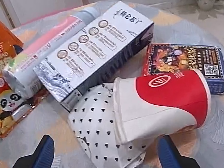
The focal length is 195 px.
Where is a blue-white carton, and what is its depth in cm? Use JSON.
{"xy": [102, 45], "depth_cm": 20.1}
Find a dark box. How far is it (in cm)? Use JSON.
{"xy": [187, 64], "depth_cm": 19.7}
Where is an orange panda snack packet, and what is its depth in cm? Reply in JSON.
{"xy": [1, 92], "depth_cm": 22.6}
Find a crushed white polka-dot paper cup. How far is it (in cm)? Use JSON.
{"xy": [105, 139], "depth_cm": 16.4}
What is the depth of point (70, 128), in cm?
20.2
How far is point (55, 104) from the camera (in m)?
0.228
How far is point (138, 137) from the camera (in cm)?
12.7
